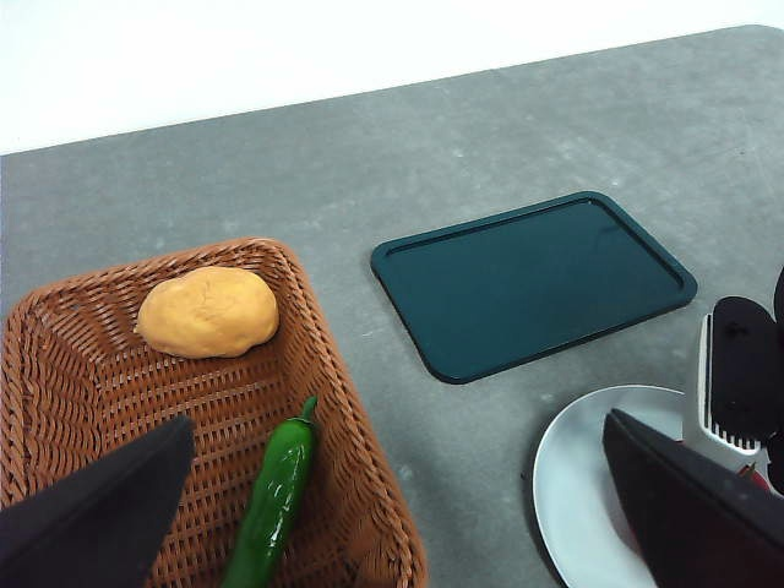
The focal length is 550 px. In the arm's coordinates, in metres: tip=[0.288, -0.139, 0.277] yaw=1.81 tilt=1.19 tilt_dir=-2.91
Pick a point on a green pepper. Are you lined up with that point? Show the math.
Green pepper: pixel (277, 496)
Going straight down, the gripper lands: below the image
Error right in the image ~ -0.070 m
Error up in the image ~ 0.091 m
Image right, in the arm's axes = (cos(yaw), sin(yaw)) = (cos(1.81), sin(1.81)) = (-0.237, 0.972)
Image up, in the arm's axes = (-sin(yaw), cos(yaw)) = (-0.972, -0.237)
Move = error right * image right + error up * image up = -0.070 * (-0.237, 0.972) + 0.091 * (-0.972, -0.237) = (-0.072, -0.090) m
New position = tip + move = (0.288, -0.139) + (-0.072, -0.090) = (0.216, -0.229) m
Length of the move = sqrt((-0.072)**2 + (-0.090)**2) = 0.115 m
Lined up (within 0.02 m)? 0.115 >= 0.02, so no
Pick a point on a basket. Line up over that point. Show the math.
Basket: pixel (355, 404)
Going straight down, the gripper lands: below the image
Error right in the image ~ -0.026 m
Error up in the image ~ 0.139 m
Image right, in the arm's axes = (cos(yaw), sin(yaw)) = (cos(1.81), sin(1.81)) = (-0.237, 0.972)
Image up, in the arm's axes = (-sin(yaw), cos(yaw)) = (-0.972, -0.237)
Move = error right * image right + error up * image up = -0.026 * (-0.237, 0.972) + 0.139 * (-0.972, -0.237) = (-0.129, -0.058) m
New position = tip + move = (0.288, -0.139) + (-0.129, -0.058) = (0.159, -0.197) m
Length of the move = sqrt((-0.129)**2 + (-0.058)**2) = 0.141 m
Lined up before the move (within 0.02 m)? 0.141 >= 0.02, so no
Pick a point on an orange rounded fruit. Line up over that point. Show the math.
Orange rounded fruit: pixel (207, 310)
Going straight down, the gripper lands: below the image
Error right in the image ~ -0.131 m
Error up in the image ~ 0.206 m
Image right, in the arm's axes = (cos(yaw), sin(yaw)) = (cos(1.81), sin(1.81)) = (-0.237, 0.972)
Image up, in the arm's axes = (-sin(yaw), cos(yaw)) = (-0.972, -0.237)
Move = error right * image right + error up * image up = -0.131 * (-0.237, 0.972) + 0.206 * (-0.972, -0.237) = (-0.169, -0.176) m
New position = tip + move = (0.288, -0.139) + (-0.169, -0.176) = (0.119, -0.315) m
Length of the move = sqrt((-0.169)**2 + (-0.176)**2) = 0.244 m
Lined up before the move (within 0.02 m)? 0.244 >= 0.02, so no
